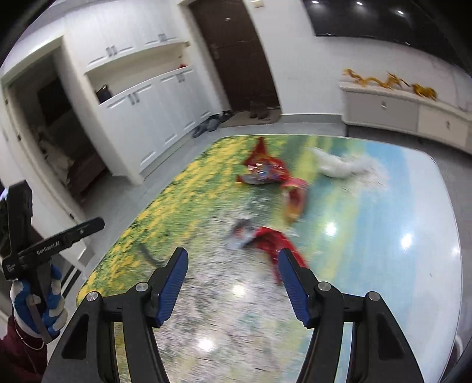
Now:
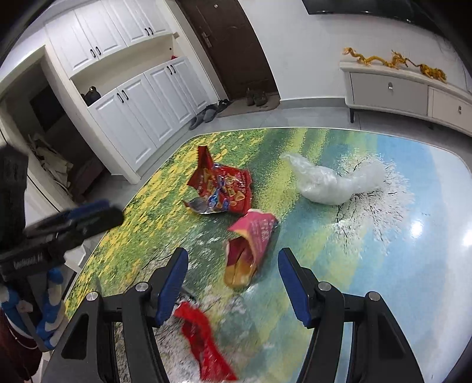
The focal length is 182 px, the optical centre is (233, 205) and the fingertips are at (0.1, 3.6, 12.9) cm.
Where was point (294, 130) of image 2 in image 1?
[310, 136]
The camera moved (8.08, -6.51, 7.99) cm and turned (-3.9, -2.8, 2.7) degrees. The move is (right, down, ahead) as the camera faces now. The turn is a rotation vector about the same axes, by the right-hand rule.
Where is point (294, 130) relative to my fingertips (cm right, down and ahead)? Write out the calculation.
In image 1: (310, 136)
Lens distortion: too large to triangulate
Depth ≈ 26.5 cm
Right of the camera ≈ 9.9 cm
Down from the camera ≈ -12.1 cm
Offset = (right, down, depth) - fingertips = (9.9, -12.1, 26.5) - (0.1, 3.6, 12.9) = (9.8, -15.7, 13.6) cm
Would closing now pinch that exact spot? no
